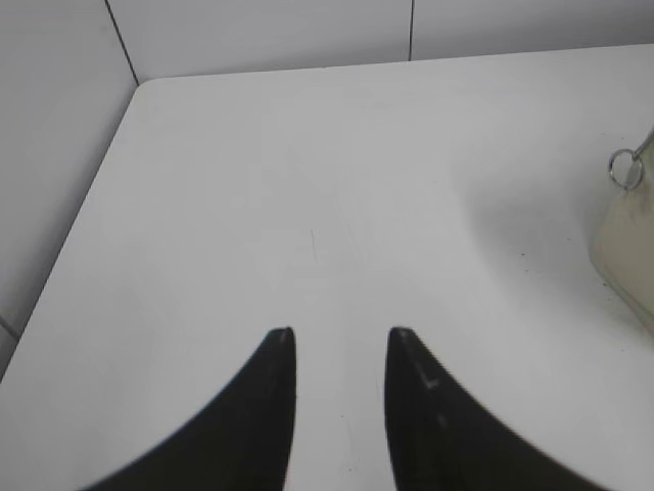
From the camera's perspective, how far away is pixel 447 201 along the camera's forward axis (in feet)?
1.640

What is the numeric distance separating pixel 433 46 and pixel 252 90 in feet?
0.862

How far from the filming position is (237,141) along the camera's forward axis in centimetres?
59.1

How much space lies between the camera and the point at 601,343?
0.385m

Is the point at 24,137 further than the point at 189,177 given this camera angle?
No

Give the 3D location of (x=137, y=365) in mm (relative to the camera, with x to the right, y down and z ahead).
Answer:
(-148, 107, 395)

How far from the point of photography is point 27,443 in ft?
1.173

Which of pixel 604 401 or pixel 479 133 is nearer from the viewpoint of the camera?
pixel 604 401

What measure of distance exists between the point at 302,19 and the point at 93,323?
1.522 feet

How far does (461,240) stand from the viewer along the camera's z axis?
18.24 inches

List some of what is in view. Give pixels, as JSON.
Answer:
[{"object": "silver pull ring", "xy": [624, 168]}]

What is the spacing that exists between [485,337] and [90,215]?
39.9 centimetres

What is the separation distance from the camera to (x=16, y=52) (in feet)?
1.510

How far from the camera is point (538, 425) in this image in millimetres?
345

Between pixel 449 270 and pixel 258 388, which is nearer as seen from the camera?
pixel 258 388

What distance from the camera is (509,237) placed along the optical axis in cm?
46.2

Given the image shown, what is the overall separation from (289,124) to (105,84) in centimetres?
23.5

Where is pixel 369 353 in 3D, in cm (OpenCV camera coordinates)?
(3.3, 9.7, 39.0)
